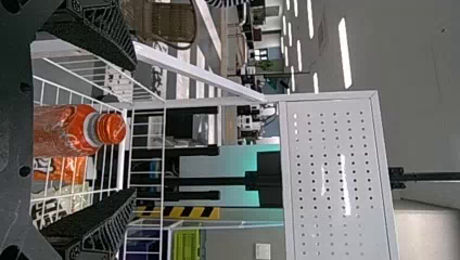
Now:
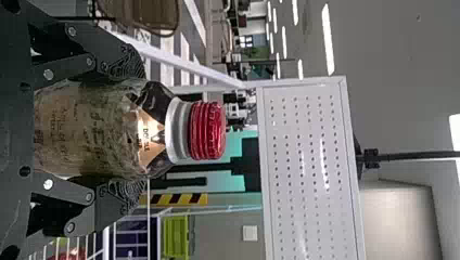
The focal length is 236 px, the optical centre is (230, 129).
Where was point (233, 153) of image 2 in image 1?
[248, 167]
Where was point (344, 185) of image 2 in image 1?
[377, 211]
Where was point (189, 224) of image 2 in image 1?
[200, 239]
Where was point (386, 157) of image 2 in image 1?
[413, 177]
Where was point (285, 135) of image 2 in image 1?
[310, 153]
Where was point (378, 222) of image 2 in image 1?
[402, 246]
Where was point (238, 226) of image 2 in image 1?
[251, 244]
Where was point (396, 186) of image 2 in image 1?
[421, 208]
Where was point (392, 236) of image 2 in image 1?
out of view
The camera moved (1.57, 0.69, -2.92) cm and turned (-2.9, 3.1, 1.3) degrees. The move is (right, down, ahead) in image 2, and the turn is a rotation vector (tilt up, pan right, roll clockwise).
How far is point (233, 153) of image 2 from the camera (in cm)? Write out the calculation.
Match in image 1: (248, 167)
Lens distortion: small
Corrected for the turn = (248, 167) rotated by (2.9, -3.1, -1.3) degrees = (236, 154)
Disparity in x = 236 − 233 = 3 px, too small to triangulate
Depth by eye ≈ 231.0 cm
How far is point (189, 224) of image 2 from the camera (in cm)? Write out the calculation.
Match in image 1: (200, 239)
Lens distortion: small
Corrected for the turn = (200, 239) rotated by (2.9, -3.1, -1.3) degrees = (190, 226)
Disparity in y = 226 − 224 = 2 px, too small to triangulate
Depth by eye ≈ 179.2 cm
